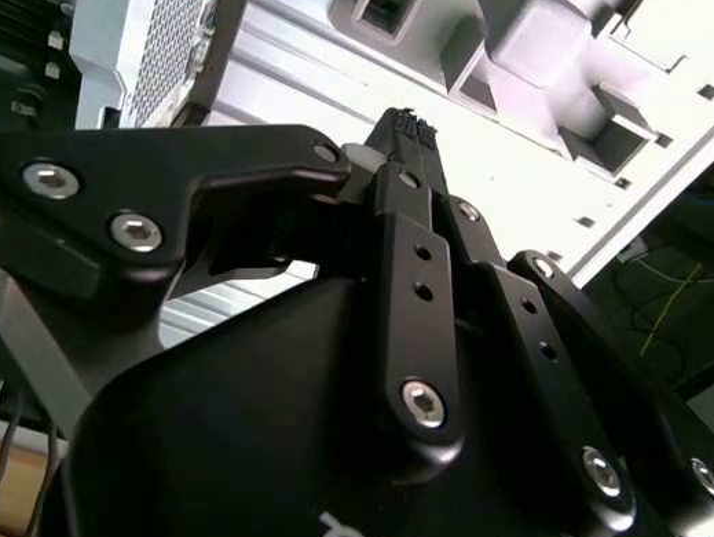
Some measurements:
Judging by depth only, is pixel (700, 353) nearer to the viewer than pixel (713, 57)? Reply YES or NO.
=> NO
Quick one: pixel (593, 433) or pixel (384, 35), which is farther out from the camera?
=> Pixel (384, 35)
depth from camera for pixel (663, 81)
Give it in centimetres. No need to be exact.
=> 34 cm
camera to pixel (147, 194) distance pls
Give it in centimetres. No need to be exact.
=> 8 cm
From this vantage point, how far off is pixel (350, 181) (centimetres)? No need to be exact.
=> 13 cm
